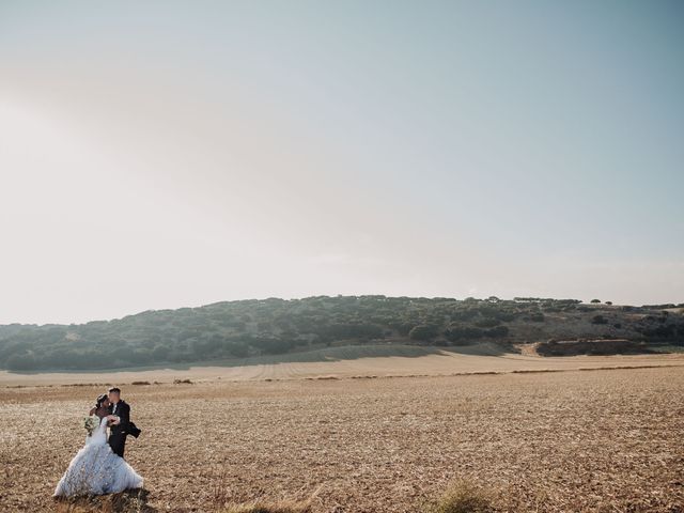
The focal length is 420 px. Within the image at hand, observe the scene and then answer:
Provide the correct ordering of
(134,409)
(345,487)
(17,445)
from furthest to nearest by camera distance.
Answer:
(134,409), (17,445), (345,487)

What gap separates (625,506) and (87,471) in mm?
13112

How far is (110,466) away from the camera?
424 inches

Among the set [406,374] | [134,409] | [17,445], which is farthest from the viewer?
[406,374]

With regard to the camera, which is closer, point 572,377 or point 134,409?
point 134,409

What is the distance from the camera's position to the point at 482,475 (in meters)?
12.6

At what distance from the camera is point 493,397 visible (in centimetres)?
3092

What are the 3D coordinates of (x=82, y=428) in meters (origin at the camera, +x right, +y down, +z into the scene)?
(-14.10, 9.33, 22.69)

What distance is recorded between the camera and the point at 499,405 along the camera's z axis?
26.6 metres

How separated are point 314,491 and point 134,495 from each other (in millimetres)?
4794

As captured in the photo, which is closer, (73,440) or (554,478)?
(554,478)

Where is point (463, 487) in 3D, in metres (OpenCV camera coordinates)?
(2.94, 5.61, 10.11)

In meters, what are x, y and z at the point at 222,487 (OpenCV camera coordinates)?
(-3.41, 6.62, 11.92)

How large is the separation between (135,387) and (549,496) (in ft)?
170

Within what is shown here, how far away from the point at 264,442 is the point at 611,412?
59.7ft

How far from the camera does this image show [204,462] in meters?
14.9

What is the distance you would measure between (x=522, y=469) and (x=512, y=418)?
978 cm

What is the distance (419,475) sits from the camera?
1280 centimetres

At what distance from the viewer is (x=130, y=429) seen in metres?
11.4

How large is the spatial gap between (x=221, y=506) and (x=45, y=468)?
8.18m

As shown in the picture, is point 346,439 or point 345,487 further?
point 346,439

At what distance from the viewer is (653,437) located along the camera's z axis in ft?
53.0

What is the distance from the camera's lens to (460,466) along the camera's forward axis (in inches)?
537
